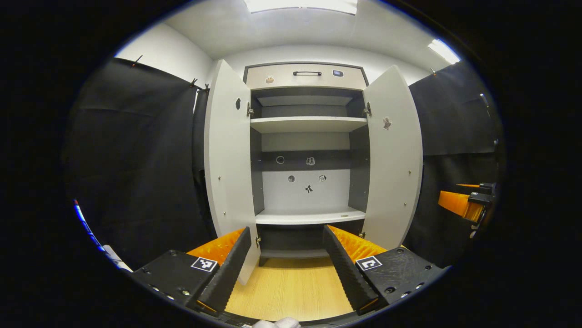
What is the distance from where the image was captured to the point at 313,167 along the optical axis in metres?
0.771

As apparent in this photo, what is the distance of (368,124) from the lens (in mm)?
480

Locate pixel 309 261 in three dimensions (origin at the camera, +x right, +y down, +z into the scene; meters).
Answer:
(0.107, 0.576, 0.610)

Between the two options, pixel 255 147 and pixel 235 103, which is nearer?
pixel 235 103

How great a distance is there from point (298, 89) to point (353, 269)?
59.5 cm

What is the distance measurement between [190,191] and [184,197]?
0.072 meters

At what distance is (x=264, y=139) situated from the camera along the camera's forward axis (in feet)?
2.538

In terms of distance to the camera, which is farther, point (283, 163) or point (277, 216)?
point (283, 163)

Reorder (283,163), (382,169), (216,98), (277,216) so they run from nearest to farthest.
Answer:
1. (216,98)
2. (382,169)
3. (277,216)
4. (283,163)

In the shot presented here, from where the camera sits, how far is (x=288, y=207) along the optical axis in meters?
0.789

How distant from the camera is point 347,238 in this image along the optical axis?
11.3 centimetres

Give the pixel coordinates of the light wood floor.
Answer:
[291,291]

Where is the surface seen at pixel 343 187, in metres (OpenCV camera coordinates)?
(0.301, 0.138, 0.767)

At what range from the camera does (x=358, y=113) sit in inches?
22.19

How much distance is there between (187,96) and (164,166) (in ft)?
1.953

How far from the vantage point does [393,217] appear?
320 mm

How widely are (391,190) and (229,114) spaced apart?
51.8 centimetres

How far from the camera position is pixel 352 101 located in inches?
23.84
